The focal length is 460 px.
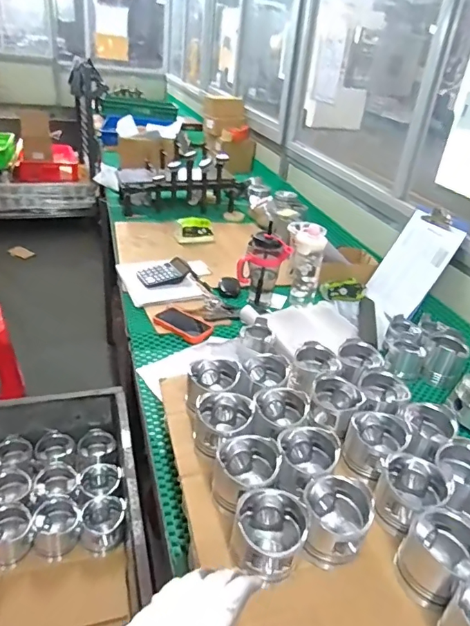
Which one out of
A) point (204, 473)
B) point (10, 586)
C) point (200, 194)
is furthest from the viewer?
point (200, 194)

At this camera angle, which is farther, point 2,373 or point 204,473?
point 2,373

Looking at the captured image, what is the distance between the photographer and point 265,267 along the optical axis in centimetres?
139.9

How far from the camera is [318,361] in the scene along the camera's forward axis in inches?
36.70

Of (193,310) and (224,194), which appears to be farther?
(224,194)

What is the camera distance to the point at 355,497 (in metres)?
0.658

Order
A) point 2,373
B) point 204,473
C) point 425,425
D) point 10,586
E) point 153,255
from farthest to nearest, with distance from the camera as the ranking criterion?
1. point 2,373
2. point 153,255
3. point 10,586
4. point 425,425
5. point 204,473

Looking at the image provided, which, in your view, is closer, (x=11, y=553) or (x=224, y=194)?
(x=11, y=553)

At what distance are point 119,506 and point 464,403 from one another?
822 mm

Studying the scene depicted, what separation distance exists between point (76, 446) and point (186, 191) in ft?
4.588

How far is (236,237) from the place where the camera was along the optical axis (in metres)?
2.083

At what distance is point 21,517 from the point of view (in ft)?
3.235

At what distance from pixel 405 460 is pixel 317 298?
847 mm

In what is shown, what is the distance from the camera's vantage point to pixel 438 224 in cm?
146.1

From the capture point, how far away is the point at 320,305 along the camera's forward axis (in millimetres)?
1480

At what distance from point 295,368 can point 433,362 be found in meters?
0.495

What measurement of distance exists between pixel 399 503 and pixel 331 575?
13.7 cm

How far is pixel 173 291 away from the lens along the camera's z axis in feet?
4.667

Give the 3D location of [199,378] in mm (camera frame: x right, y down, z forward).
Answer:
(-66, 122, 856)

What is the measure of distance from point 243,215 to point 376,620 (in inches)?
75.28

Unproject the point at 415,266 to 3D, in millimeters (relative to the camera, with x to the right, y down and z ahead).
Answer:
(566, -147, 1454)

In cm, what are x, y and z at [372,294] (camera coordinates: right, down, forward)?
(46.5, -6.2, 155.9)

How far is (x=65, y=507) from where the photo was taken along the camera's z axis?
103.9 centimetres
